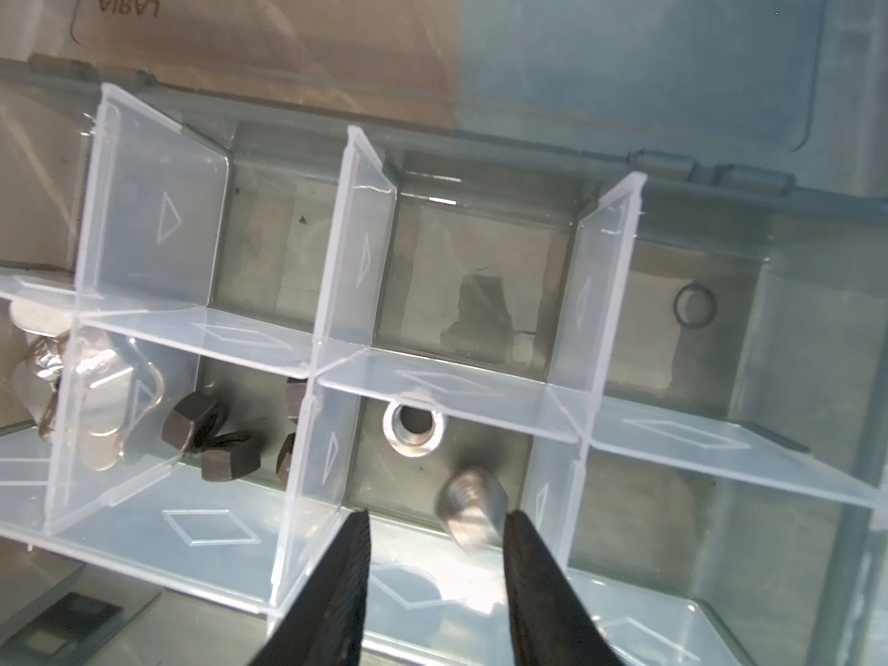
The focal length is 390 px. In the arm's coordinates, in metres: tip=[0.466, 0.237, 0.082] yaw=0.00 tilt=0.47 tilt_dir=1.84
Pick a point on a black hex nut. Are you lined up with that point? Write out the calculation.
Black hex nut: pixel (194, 421)
Spot straight below the gripper: (453, 442)
Error right in the picture ≈ -0.096 m
Error up in the picture ≈ 0.011 m
Picture right, in the arm's axes = (cos(yaw), sin(yaw)) = (cos(0.00), sin(0.00)) = (1.000, 0.000)
Picture up, in the arm's axes = (-sin(yaw), cos(yaw)) = (0.000, 1.000)
Move = error right × picture right + error up × picture up = -0.096 × (1.000, 0.000) + 0.011 × (0.000, 1.000) = (-0.096, 0.011) m
Goal = tip + move = (0.466, 0.237) + (-0.096, 0.011) = (0.370, 0.248) m
Distance to move = √((-0.096)² + 0.011²) = 0.097 m
Lined up (within 0.02 m)? 0.097 ≥ 0.02, so no
